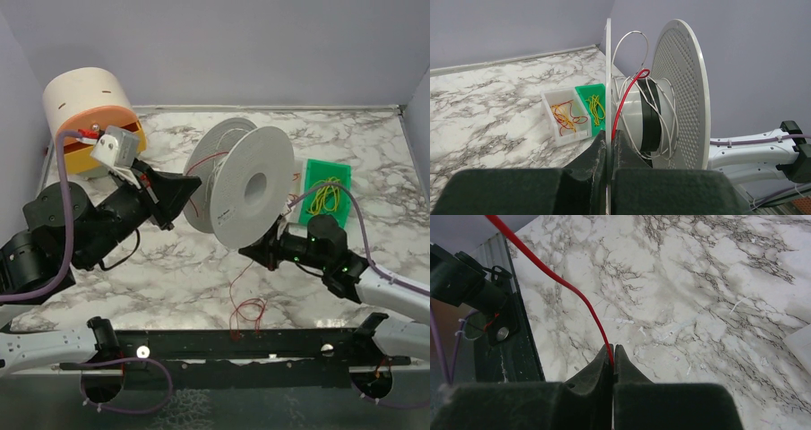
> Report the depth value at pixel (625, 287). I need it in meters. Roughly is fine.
0.34m
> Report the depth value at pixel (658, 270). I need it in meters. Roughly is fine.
0.34m
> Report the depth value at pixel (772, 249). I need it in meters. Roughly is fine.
0.28m
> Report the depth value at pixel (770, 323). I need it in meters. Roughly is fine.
0.24m
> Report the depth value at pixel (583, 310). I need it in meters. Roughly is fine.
0.35m
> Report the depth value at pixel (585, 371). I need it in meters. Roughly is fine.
0.09m
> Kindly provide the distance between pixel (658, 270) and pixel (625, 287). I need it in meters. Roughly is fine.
0.06m
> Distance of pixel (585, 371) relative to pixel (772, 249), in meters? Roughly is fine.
0.33m
